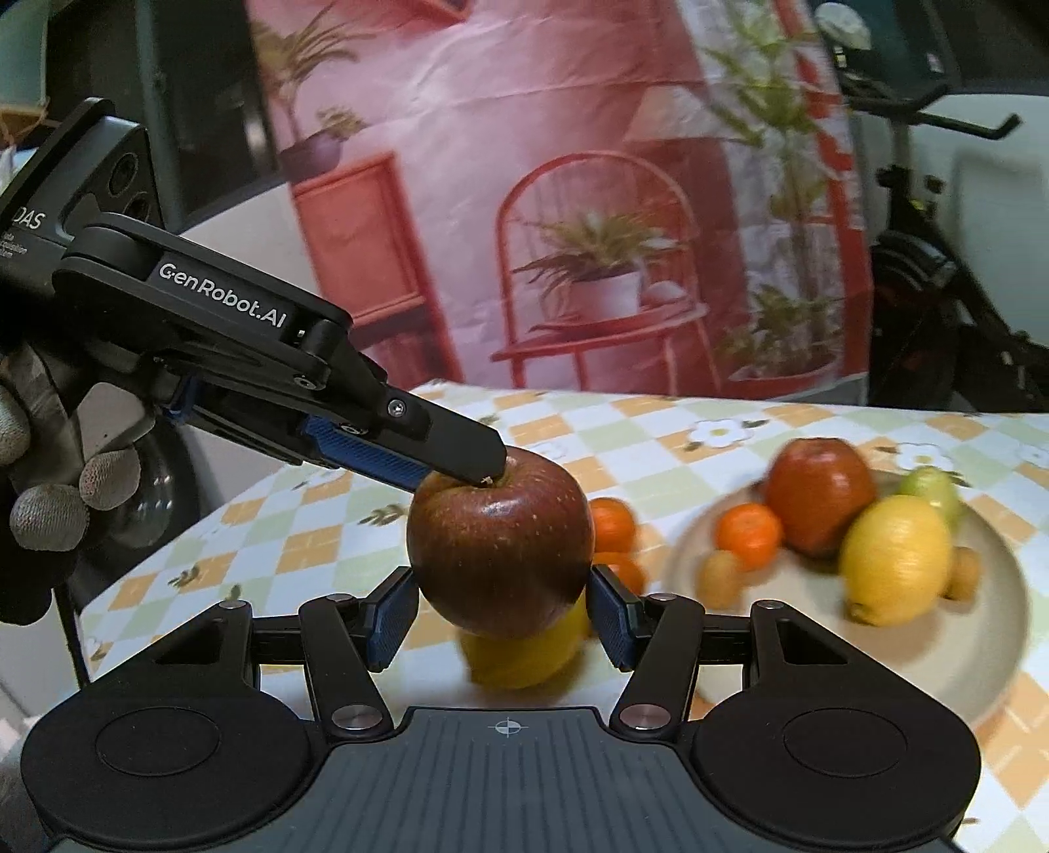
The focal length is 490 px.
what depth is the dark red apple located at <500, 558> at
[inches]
4.8 in
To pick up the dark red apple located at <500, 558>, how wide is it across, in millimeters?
52 mm
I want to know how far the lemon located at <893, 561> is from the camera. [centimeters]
15.1 cm
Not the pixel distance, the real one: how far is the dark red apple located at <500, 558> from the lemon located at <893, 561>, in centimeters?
16.5 cm
